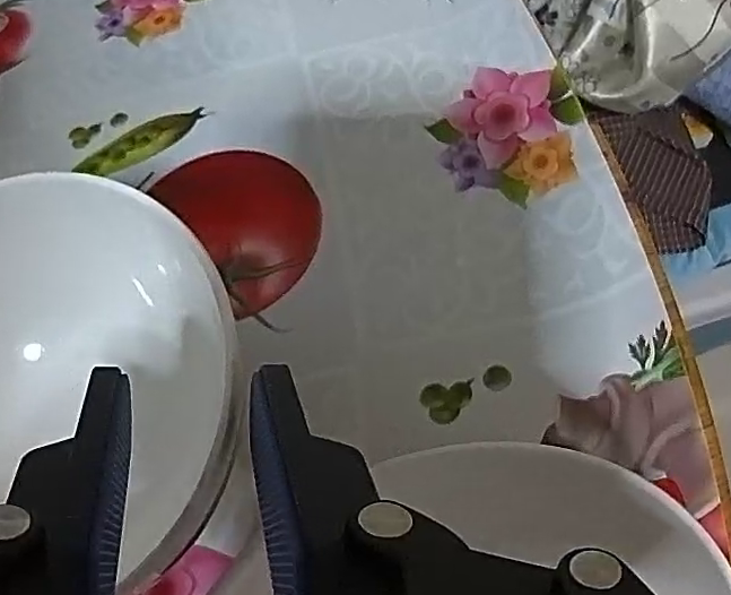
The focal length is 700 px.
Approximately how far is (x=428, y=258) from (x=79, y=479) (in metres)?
0.14

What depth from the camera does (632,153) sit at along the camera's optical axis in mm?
529

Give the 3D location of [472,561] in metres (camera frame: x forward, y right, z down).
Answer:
(0.084, 0.015, 0.033)

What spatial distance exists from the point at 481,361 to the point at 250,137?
0.11m

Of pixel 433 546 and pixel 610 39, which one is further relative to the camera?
pixel 610 39

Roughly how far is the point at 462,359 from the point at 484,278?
0.03m

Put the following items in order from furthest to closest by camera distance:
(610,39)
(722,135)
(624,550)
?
(722,135)
(610,39)
(624,550)

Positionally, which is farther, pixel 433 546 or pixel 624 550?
pixel 624 550

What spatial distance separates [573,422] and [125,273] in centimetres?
12.4

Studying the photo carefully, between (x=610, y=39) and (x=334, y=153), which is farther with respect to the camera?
(x=610, y=39)

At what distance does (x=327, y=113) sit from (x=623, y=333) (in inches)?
4.98

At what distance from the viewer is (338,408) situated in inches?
7.67

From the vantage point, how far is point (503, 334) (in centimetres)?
19.8

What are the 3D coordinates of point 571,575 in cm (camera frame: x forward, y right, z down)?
(8.1, 2.7, 3.5)

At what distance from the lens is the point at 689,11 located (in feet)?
1.29

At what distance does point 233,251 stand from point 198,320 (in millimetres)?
84

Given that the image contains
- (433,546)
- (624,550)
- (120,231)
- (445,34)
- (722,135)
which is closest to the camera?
(433,546)

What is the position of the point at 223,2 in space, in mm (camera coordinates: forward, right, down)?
(277, -58, -127)

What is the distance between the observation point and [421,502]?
0.416ft

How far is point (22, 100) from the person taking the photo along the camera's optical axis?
268 millimetres

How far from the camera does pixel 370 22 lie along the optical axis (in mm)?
259

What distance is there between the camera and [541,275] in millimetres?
203

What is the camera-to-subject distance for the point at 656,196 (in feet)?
1.71
